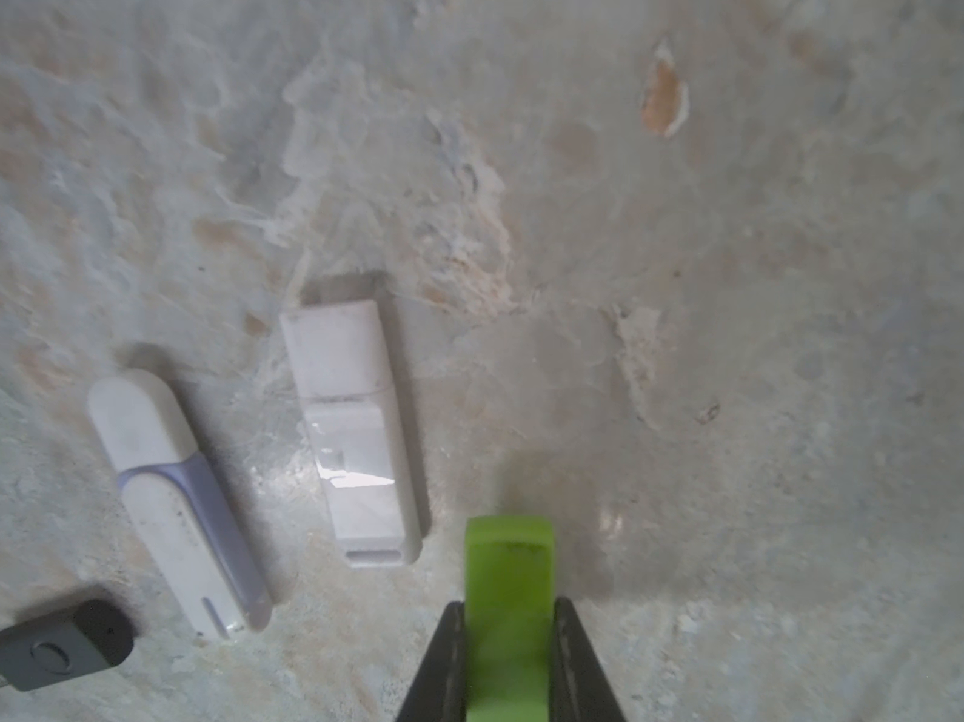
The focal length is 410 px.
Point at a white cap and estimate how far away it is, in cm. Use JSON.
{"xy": [133, 407], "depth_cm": 9.0}
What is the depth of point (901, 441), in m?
0.087
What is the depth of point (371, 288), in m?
0.086
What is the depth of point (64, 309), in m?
0.092
